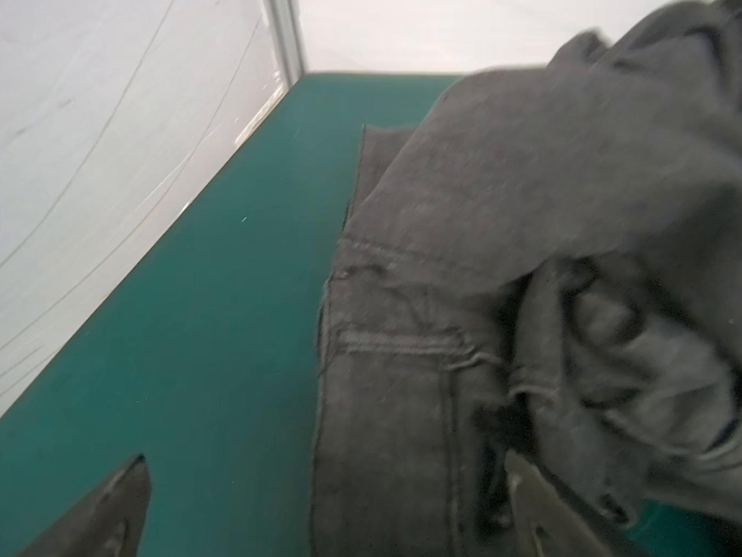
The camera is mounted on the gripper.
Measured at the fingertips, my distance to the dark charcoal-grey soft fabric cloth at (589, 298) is 96 mm.
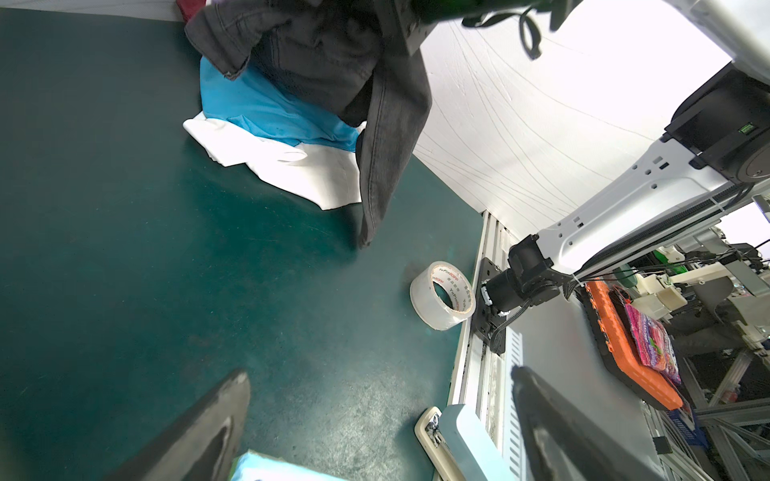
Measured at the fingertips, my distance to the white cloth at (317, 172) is 380 mm.
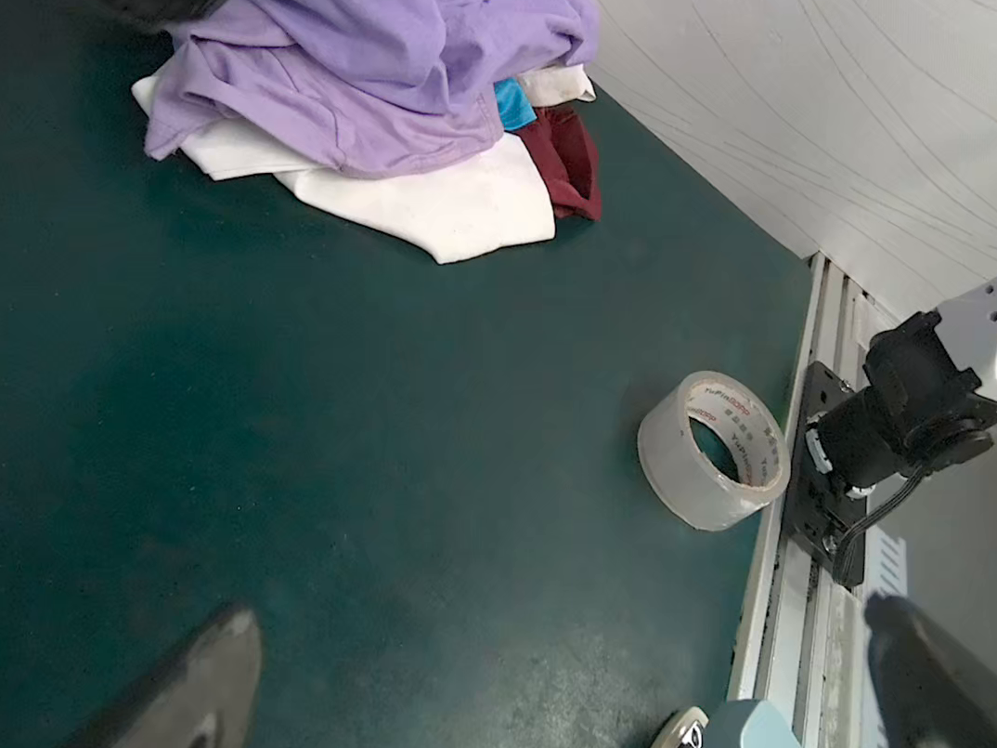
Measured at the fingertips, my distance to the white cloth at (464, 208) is 390 mm.
